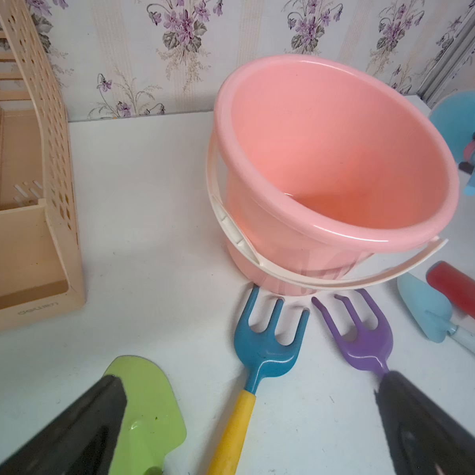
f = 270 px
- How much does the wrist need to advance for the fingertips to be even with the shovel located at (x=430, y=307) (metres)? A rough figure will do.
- 0.22 m.
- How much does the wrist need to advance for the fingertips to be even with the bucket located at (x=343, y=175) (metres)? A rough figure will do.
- 0.28 m.
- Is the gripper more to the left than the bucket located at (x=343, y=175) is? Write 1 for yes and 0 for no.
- 1
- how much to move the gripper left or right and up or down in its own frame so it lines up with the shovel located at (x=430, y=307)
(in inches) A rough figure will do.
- Right by 10 in, then down by 6 in.
